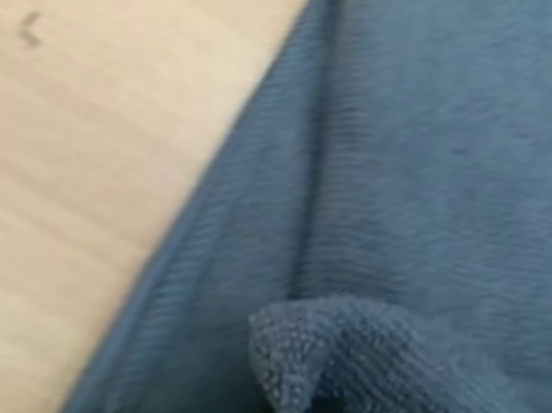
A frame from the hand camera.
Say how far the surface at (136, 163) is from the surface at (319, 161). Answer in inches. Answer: About 1.7 in.
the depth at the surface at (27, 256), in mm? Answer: About 142 mm.
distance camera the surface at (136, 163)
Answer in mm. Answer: About 154 mm.
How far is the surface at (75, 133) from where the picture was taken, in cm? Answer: About 15.4 cm.
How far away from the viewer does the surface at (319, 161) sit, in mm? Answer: About 163 mm.
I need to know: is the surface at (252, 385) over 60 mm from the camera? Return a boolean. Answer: True
